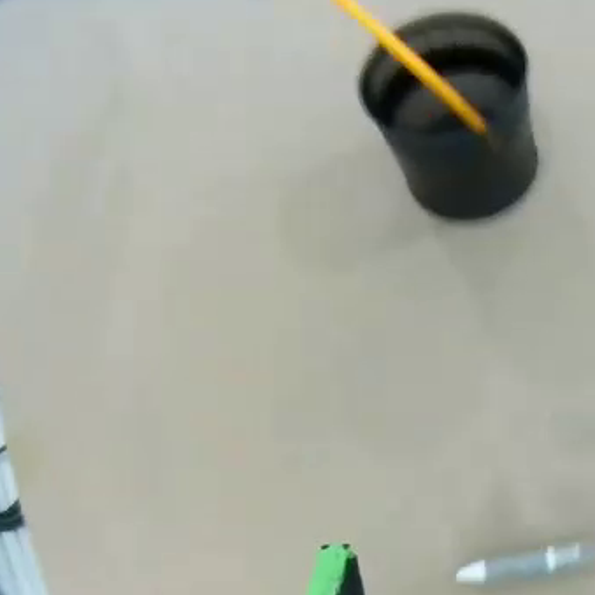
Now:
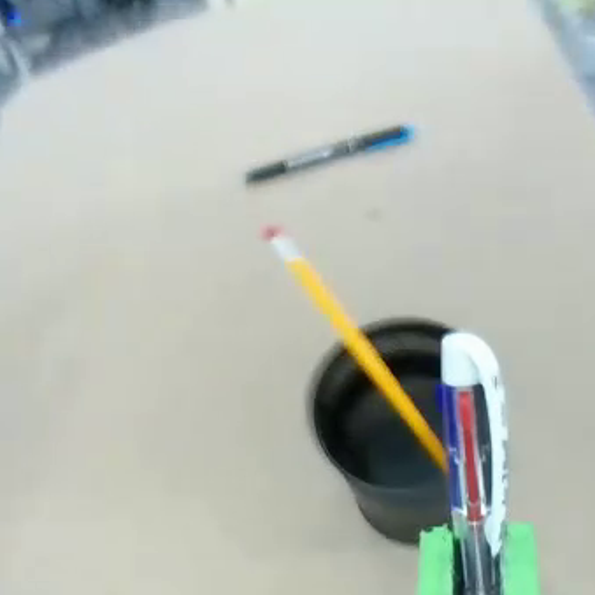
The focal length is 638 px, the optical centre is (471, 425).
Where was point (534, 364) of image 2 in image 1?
[550, 58]
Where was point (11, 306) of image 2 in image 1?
[44, 165]
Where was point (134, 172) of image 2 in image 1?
[130, 17]
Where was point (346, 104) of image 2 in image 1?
out of view
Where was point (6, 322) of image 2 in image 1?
[43, 179]
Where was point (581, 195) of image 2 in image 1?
out of view
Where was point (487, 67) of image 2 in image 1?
out of view
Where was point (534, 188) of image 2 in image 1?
out of view
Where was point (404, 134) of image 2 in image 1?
out of view
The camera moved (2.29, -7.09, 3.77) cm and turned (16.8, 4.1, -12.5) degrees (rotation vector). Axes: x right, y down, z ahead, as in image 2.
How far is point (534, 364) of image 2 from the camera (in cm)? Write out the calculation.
Same point in image 1: (550, 58)
Lens distortion: too large to triangulate
Depth by eye: about 37.7 cm
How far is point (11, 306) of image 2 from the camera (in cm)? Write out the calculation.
Same point in image 1: (44, 165)
Lens distortion: too large to triangulate
Depth by eye: about 41.0 cm
